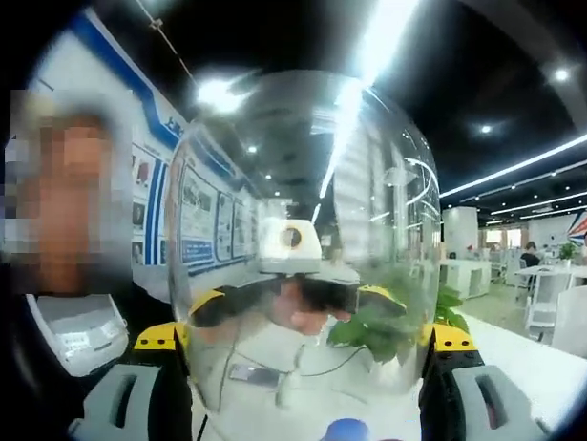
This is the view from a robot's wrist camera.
1. what is distance of the surface at (460, 165) to the camera
Report lengths in feet.
Roughly 8.6 ft.
2. i need the depth for the surface at (448, 185)
Report lengths in feet.
It's 11.2 ft away.
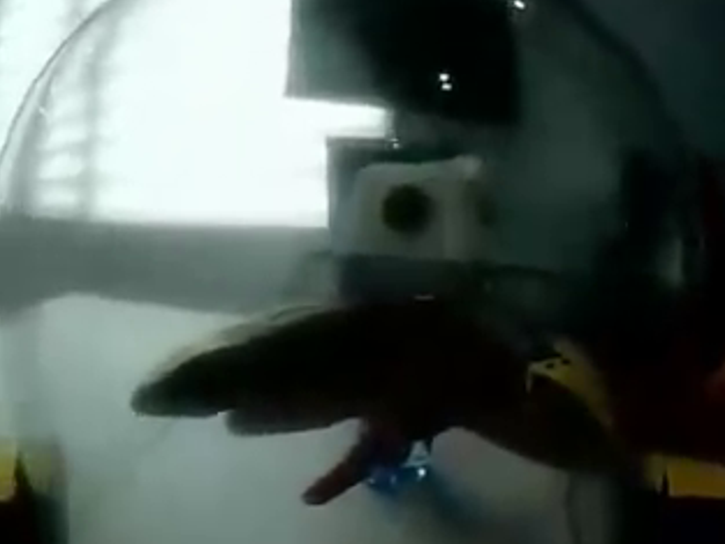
3. what is distance of the surface at (705, 70) to the camera
Report lengths in feet.
Roughly 3.8 ft.
4. i need the depth for the surface at (696, 21)
Report lengths in feet.
It's 3.8 ft away.
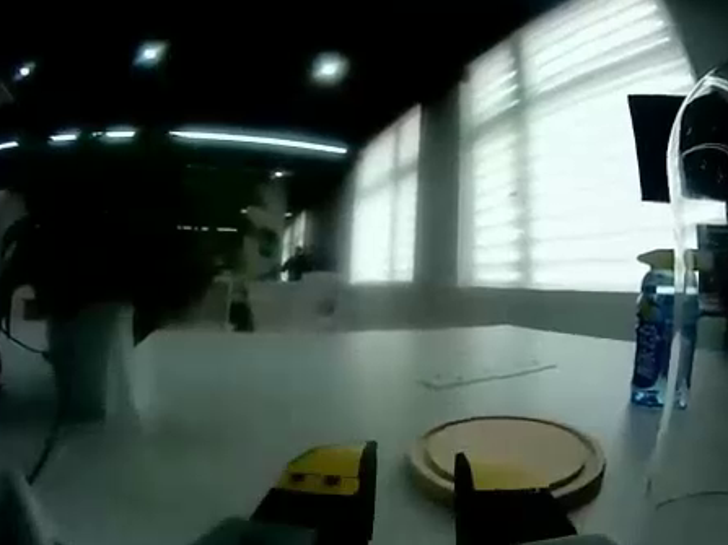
5. what is distance of the surface at (606, 59) to the camera
Report lengths in feet.
Roughly 4.2 ft.
6. i need the depth for the surface at (600, 267)
Report lengths in feet.
It's 4.5 ft away.
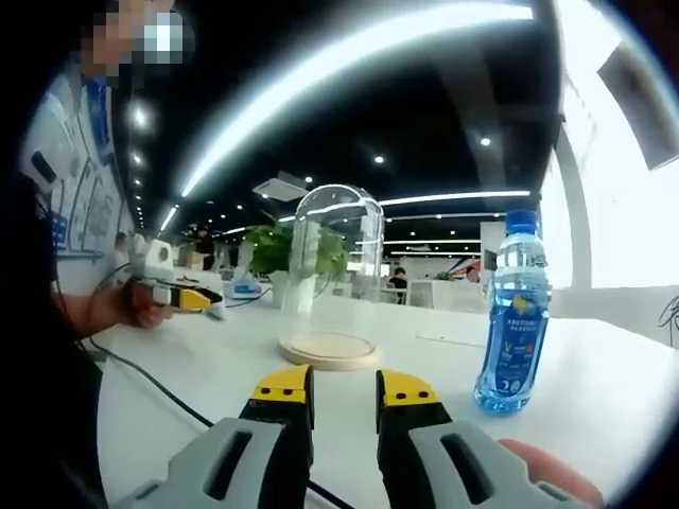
7. what is distance of the surface at (263, 304) to the camera
Report lengths in feet.
Roughly 2.5 ft.
8. i need the depth for the surface at (299, 193)
Report lengths in feet.
It's 13.5 ft away.
